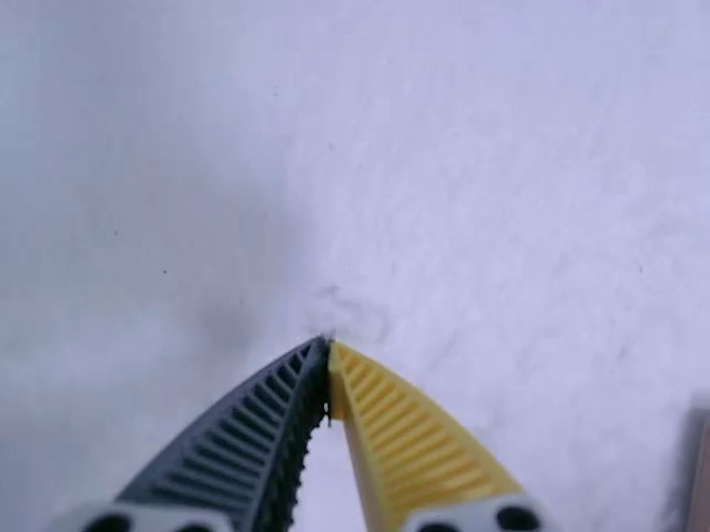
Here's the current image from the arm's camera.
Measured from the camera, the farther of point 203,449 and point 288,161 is point 288,161.
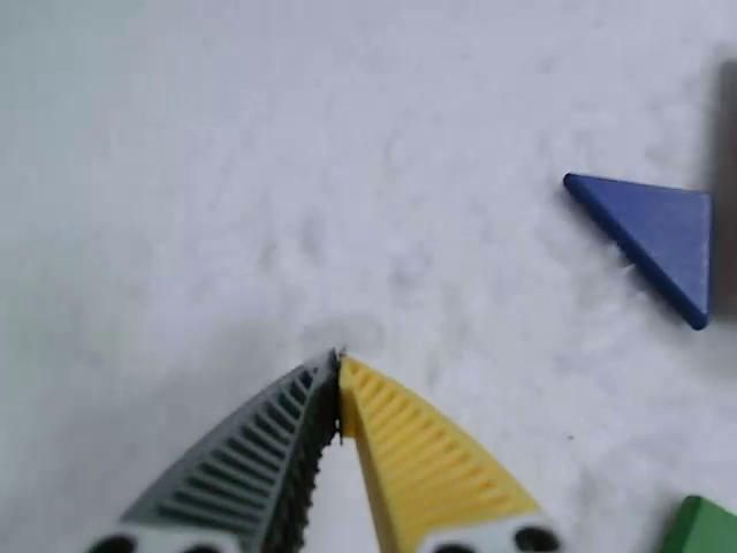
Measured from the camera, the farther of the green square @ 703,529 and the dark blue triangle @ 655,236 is the dark blue triangle.
